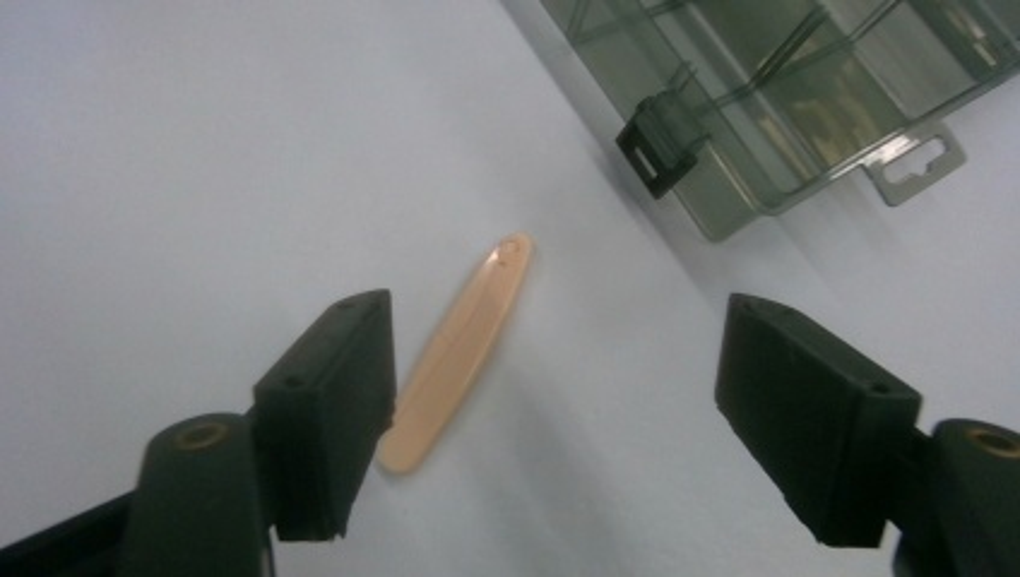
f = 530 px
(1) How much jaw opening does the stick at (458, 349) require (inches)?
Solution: 0.7 in.
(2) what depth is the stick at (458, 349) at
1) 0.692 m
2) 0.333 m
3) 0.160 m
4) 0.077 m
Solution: 3) 0.160 m
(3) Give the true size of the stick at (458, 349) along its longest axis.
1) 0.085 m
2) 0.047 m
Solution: 1) 0.085 m
